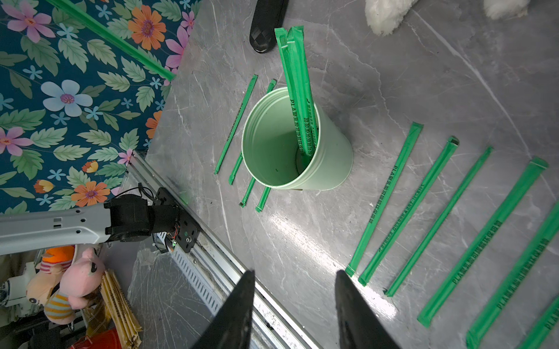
Prompt: Is the spot at pixel 169,239 more in the foreground than the spot at pixel 302,203? Write 1 for yes and 0 for no.
Response: 0

Prompt: Between the spot at pixel 470,243 and the spot at pixel 66,254, which is further from where the shot was taken? Tell me briefly.
Response: The spot at pixel 66,254 is deeper.

Prompt: how far away is the spot at pixel 387,109 from the camera in this shot
Round it. Tell me briefly.
Response: That's 31 cm.

Prompt: How far is the spot at pixel 308,291 from me, looking through this camera? Round it. Tell me briefly.
Response: Looks like 34 cm.

Prompt: How far into the scene is the spot at pixel 243,228, counting from the camera? Round it. Tell me briefly.
Response: Approximately 42 cm.

Prompt: Can you estimate how far the spot at pixel 302,203 is from the spot at pixel 470,243? Round it. Tell me briefly.
Response: It comes to 24 cm.

